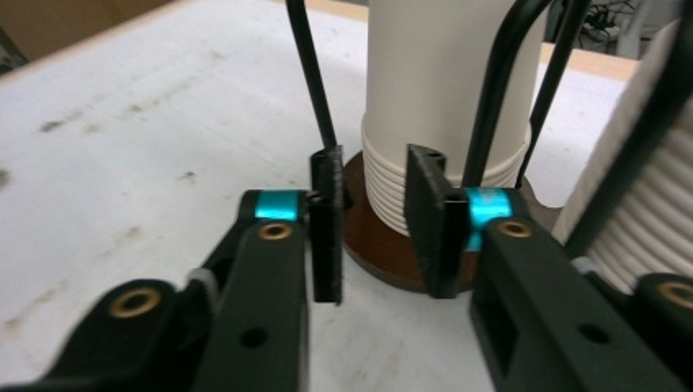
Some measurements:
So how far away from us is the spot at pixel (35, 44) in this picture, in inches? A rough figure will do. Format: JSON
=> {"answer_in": 52}
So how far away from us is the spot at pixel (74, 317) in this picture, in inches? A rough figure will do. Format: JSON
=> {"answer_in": 7}
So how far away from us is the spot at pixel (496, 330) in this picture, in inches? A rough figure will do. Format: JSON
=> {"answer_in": 3}
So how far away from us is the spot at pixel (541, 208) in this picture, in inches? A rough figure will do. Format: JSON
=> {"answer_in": 7}
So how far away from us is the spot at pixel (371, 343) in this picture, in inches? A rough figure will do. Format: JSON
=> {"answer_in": 6}
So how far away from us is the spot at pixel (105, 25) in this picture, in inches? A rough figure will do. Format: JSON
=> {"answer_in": 57}
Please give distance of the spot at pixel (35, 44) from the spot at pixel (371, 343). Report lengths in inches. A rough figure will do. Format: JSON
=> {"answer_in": 69}
